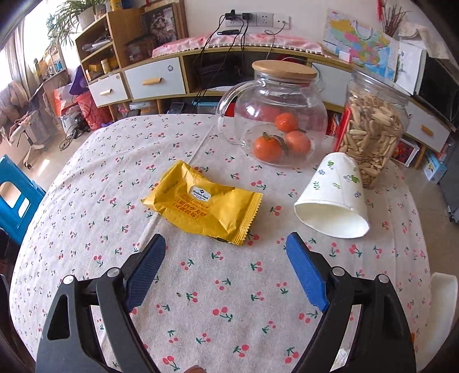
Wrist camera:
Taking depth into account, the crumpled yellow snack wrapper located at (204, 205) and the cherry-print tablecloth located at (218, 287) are four inches apart.
